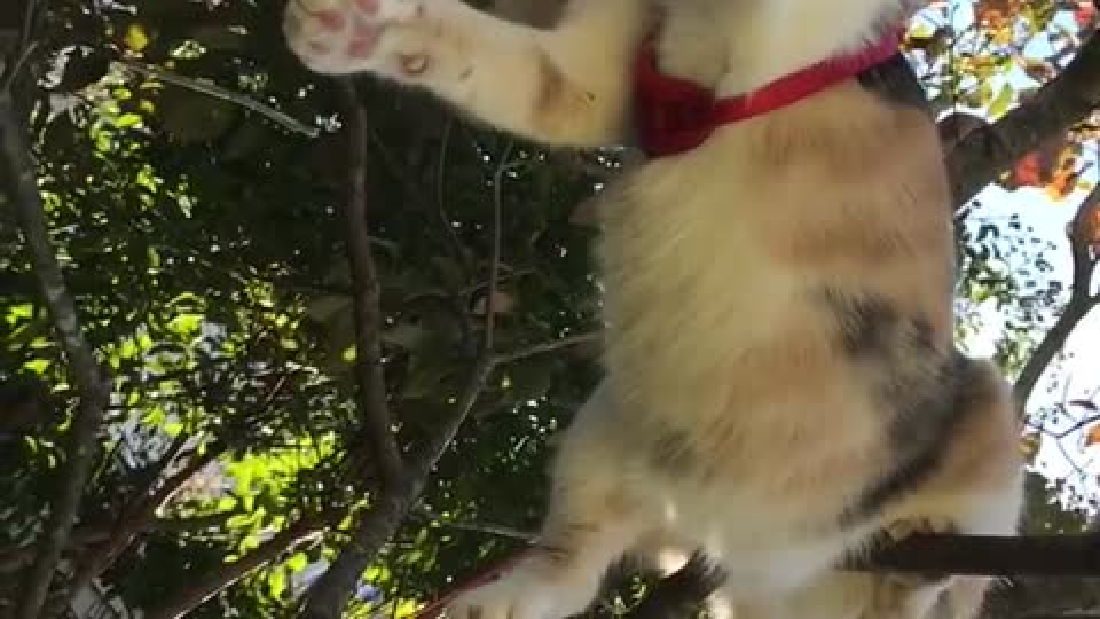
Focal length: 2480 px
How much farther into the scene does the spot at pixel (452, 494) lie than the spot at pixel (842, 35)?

Something like 36 cm.

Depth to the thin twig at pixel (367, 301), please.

The camera is 171 cm from the thin twig at pixel (367, 301).

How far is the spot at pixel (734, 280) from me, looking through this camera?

About 169 cm from the camera.

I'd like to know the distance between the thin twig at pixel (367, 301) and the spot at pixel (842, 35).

37 cm

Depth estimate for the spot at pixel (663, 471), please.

It's 176 cm away.

